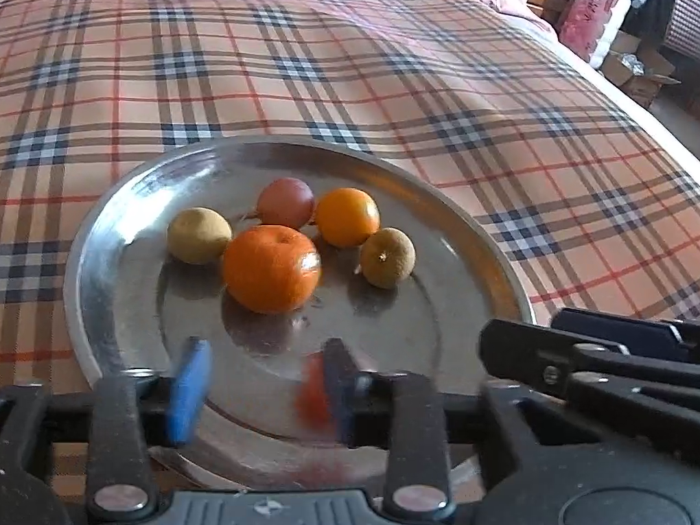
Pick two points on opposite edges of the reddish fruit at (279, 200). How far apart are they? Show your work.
Real span ≈ 3.0 cm
Edge pixels: (258, 197), (314, 207)
Span in pixels = √((314 − 258)² + (207 − 197)²) = 57 px
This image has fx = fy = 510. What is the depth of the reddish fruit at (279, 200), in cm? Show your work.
Depth = focal length × real span / span in pixels = 510 × 3.0 / 57 = 26.8 cm
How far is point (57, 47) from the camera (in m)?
0.39
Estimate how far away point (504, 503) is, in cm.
5.5
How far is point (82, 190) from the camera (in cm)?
27.2
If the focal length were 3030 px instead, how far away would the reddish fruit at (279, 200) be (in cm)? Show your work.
Depth = focal length × real span / span in pixels = 3030 × 3.0 / 57 = 159.5 cm
